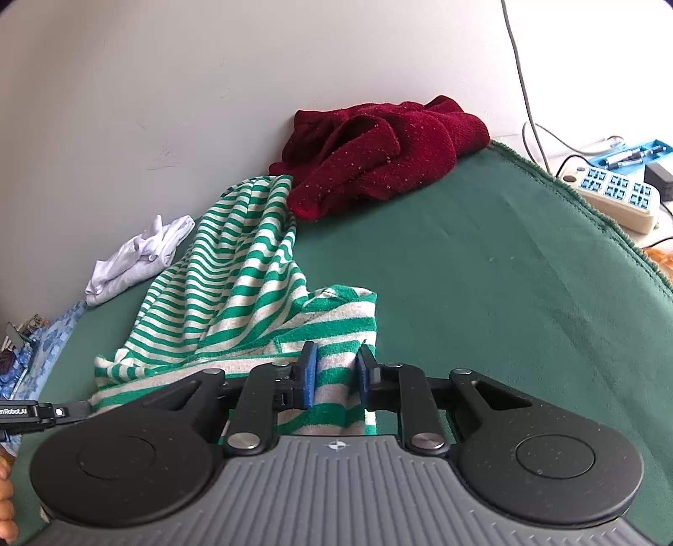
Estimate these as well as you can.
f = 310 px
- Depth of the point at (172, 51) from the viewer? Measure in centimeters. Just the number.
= 34.8
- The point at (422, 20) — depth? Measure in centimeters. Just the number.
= 34.5
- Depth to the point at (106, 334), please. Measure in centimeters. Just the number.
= 34.9
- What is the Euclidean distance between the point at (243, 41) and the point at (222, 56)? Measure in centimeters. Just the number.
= 4.0
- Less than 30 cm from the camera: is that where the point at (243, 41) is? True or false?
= False
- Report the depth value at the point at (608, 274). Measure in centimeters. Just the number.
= 14.0
